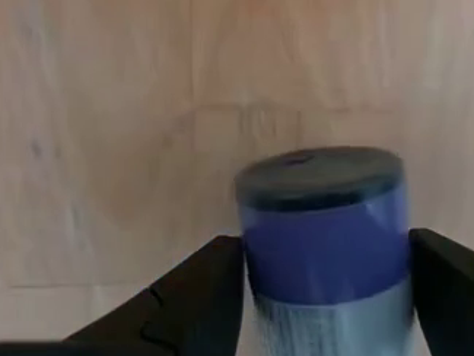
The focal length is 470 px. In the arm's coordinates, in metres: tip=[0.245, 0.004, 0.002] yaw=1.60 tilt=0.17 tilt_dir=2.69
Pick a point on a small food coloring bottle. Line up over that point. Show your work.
Small food coloring bottle: pixel (327, 283)
Going straight down, the gripper lands at: (328, 243)
Gap right in the picture ~ -0.004 m
Gap up in the picture ~ 0.002 m
Picture right, in the arm's axes = (cos(yaw), sin(yaw)) = (cos(1.60), sin(1.60)) = (-0.029, 1.000)
Picture up, in the arm's axes = (-sin(yaw), cos(yaw)) = (-1.000, -0.029)
Move = gap right * picture right + gap up * picture up = -0.004 * (-0.029, 1.000) + 0.002 * (-1.000, -0.029) = (-0.002, -0.004) m
Goal = tip + move = (0.245, 0.004) + (-0.002, -0.004) = (0.243, 0.000) m
Distance to move = sqrt((-0.002)**2 + (-0.004)**2) = 0.004 m
Lined up before the move (within 0.02 m)? 0.004 < 0.02, so yes
